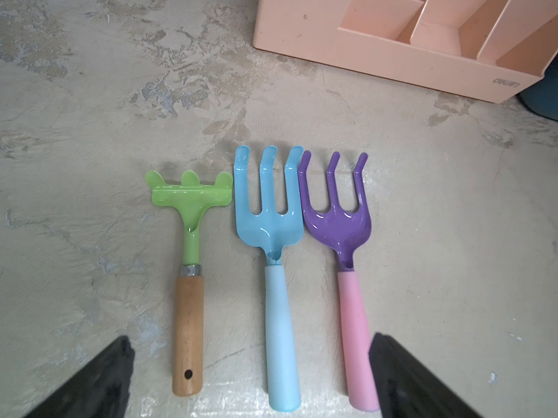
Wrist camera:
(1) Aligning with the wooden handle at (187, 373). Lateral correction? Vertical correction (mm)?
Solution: left 49, down 89
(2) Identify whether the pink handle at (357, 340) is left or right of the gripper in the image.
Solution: right
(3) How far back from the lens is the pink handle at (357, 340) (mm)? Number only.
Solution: 203
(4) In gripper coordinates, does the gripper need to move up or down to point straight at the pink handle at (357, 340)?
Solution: down
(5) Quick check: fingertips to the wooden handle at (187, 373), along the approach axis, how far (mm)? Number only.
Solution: 45
